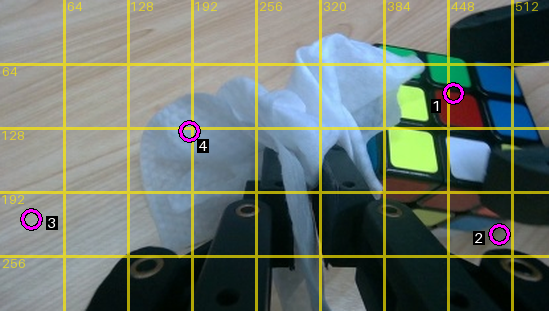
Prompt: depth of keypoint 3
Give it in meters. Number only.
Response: 0.120

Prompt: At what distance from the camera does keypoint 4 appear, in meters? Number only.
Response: 0.098

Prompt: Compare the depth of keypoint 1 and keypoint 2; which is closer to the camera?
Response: keypoint 1

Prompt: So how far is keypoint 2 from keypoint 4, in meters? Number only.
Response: 0.149

